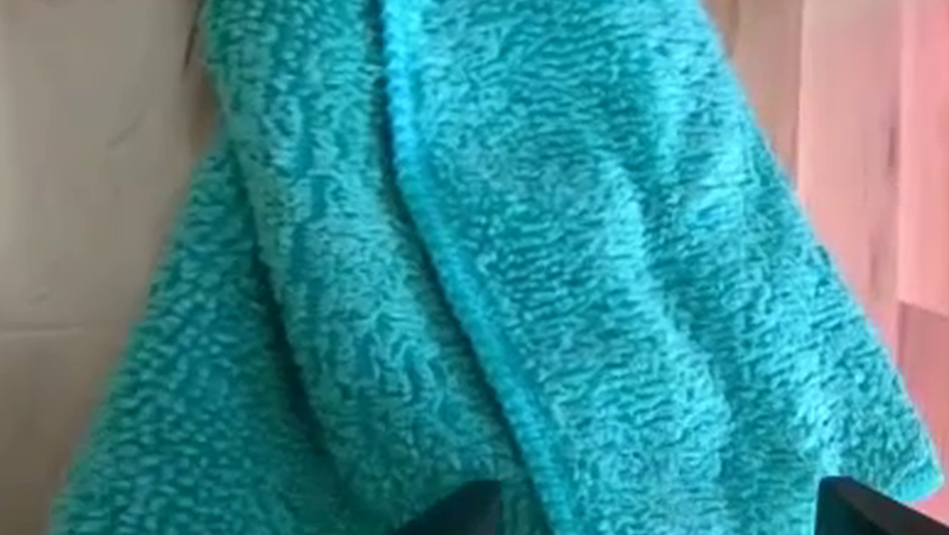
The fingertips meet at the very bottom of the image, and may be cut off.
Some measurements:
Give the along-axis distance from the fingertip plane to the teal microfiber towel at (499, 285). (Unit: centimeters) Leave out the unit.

2.0

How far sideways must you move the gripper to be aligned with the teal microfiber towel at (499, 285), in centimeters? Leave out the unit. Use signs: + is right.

-2.3

